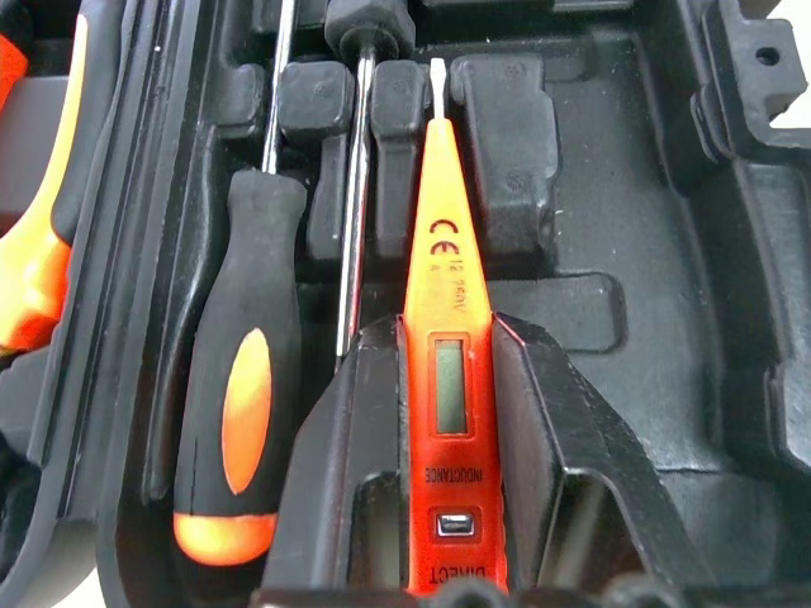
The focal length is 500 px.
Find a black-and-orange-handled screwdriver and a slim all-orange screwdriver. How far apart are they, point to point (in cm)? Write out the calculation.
Black-and-orange-handled screwdriver: at (241, 417), depth ≈ 9.7 cm
Slim all-orange screwdriver: at (446, 329), depth ≈ 9.2 cm
Gap across the image ≈ 4.3 cm
Depth gap = 9.7 − 9.2 = 0.5 cm
Straight-line distance = √(gap across the image² + depth gap²) = √(4.3² + 0.5²) = 4.3 cm
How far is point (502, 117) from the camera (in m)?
0.113
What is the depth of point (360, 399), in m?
0.069
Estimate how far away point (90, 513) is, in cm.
9.2
